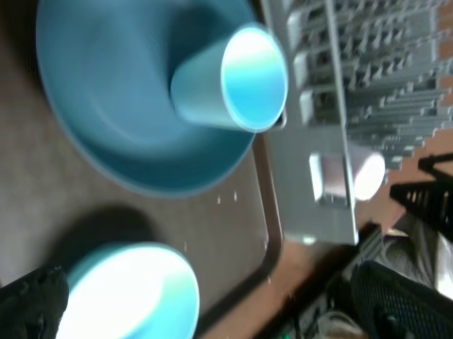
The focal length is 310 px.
> Determine whether the small light-blue cup at column 212, row 96 is narrower than 200 mm. (yes/no)
Yes
> For my depth test, please say which of the light-blue bowl at column 132, row 280 and the small light-blue cup at column 212, row 96 is the farther object. Use a full sentence.
Measured from the camera, the farther of the light-blue bowl at column 132, row 280 and the small light-blue cup at column 212, row 96 is the light-blue bowl.
> What is the direct line distance between the light-blue bowl at column 132, row 280 and the small light-blue cup at column 212, row 96 in mm? Reply in plain English.
Straight-line distance, the light-blue bowl at column 132, row 280 to the small light-blue cup at column 212, row 96: 173 mm.
